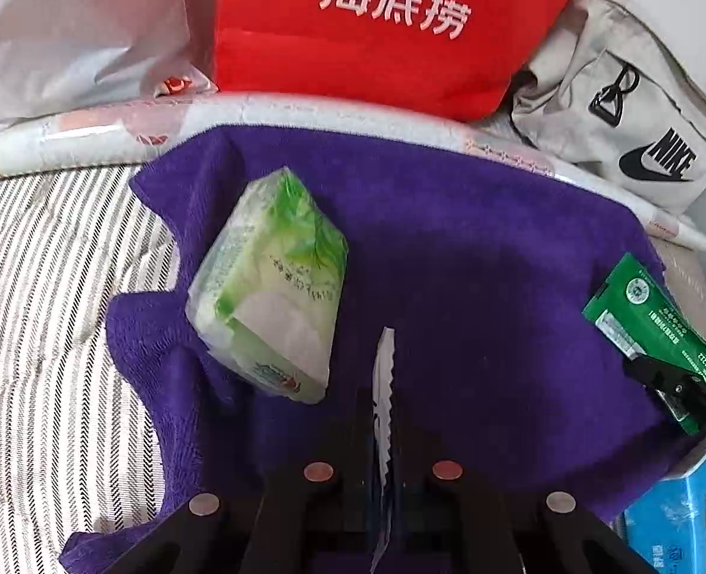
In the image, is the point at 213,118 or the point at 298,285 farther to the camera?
the point at 213,118

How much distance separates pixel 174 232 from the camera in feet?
0.547

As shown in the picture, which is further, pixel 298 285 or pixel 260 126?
pixel 260 126

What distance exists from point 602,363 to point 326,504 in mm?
211

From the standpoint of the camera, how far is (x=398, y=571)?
0.107 metres

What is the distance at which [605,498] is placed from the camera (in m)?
0.134

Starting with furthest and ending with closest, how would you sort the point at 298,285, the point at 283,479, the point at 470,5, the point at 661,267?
1. the point at 661,267
2. the point at 470,5
3. the point at 298,285
4. the point at 283,479

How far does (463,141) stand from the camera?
0.209 metres

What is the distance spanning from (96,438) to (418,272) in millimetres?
176

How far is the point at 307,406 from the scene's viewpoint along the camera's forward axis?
13.8 cm

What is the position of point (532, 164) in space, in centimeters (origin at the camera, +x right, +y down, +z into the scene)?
(12.5, -8.8, 22.5)

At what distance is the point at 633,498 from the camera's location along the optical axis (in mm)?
128

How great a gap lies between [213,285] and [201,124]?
0.364 ft

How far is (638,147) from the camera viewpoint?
9.65 inches

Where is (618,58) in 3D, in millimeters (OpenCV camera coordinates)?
(221, -202, 204)

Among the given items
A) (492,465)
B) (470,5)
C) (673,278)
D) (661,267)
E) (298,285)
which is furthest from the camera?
(673,278)

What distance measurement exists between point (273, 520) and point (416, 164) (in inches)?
7.23

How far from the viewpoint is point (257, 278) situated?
11.2 centimetres

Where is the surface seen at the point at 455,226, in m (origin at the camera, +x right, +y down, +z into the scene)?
(0.061, -0.036, 0.212)

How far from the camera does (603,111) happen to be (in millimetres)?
233

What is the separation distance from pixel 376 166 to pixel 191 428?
0.153m

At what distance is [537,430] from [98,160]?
0.941ft
